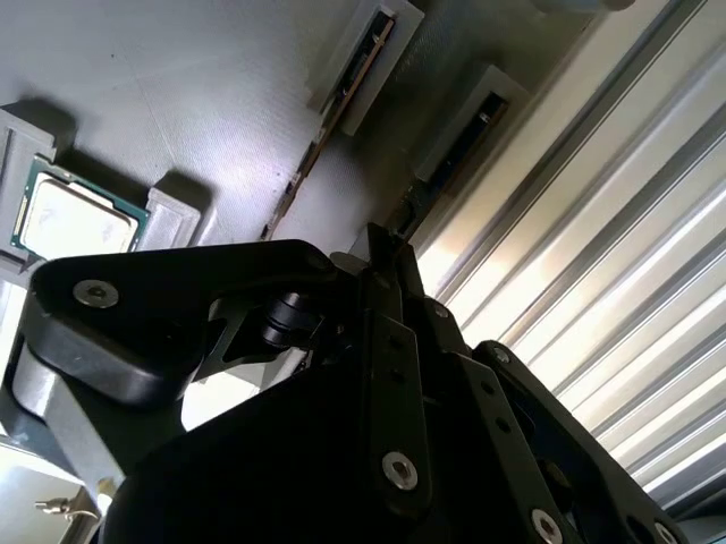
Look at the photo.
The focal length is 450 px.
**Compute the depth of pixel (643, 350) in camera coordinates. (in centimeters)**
Around 20.1 cm

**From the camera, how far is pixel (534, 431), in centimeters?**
Around 10.0 cm

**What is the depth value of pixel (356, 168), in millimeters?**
Around 150 mm

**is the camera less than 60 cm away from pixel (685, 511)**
Yes

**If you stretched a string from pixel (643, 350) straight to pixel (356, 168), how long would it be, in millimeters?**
Around 156 mm

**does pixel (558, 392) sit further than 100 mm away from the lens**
Yes

